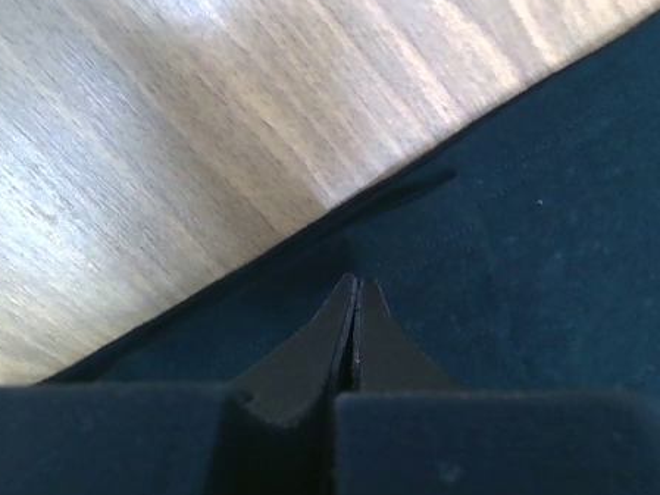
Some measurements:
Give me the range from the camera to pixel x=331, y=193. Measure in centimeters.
15.8 cm
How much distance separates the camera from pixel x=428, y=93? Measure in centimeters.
15.3 cm
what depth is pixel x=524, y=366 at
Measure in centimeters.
18.5 cm
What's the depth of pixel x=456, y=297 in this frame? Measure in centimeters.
17.3 cm
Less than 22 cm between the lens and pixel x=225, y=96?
yes
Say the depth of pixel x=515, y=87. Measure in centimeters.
15.6 cm
